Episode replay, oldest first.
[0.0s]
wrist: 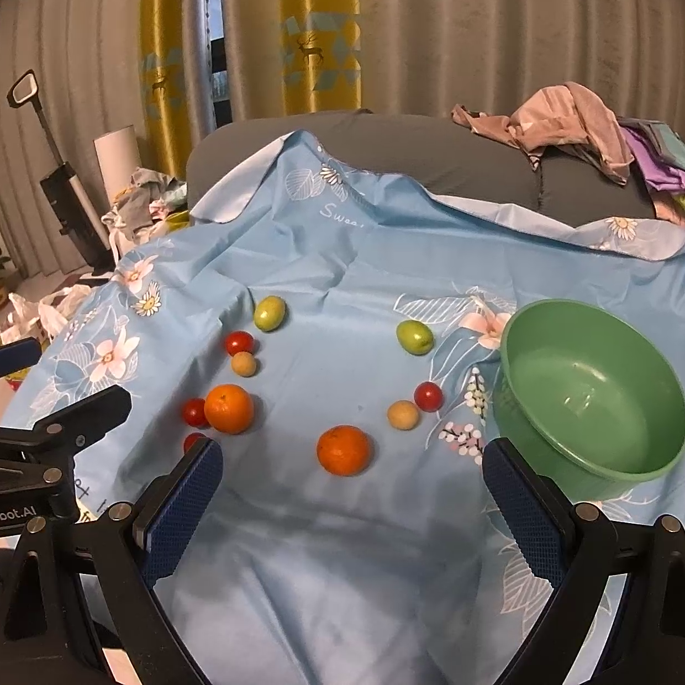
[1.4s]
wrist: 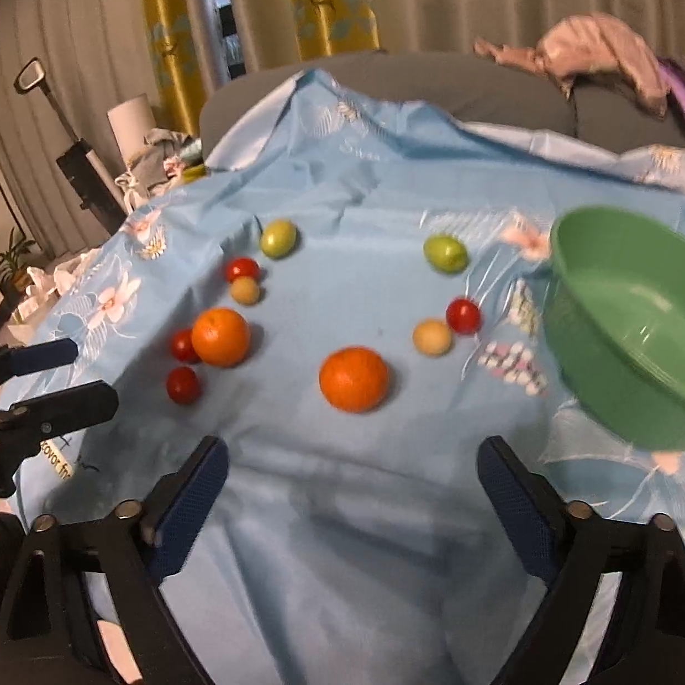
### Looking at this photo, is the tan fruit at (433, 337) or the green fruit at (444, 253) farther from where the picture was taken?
The green fruit

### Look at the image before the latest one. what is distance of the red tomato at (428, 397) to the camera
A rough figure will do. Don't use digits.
Thirty centimetres

